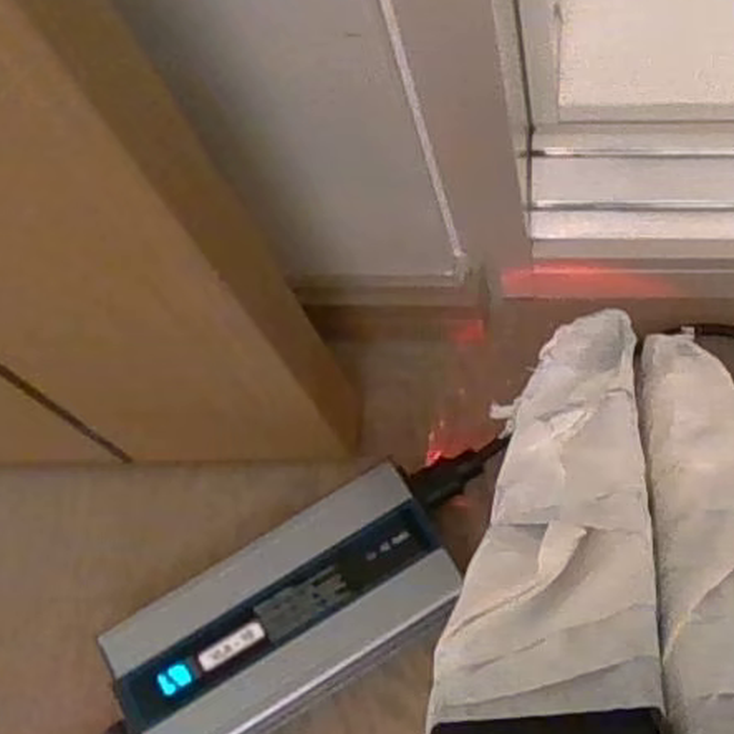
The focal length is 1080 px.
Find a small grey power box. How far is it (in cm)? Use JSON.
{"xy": [295, 615], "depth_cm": 67.3}
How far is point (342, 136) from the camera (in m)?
0.588
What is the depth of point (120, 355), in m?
0.572
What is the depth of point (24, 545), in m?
0.762
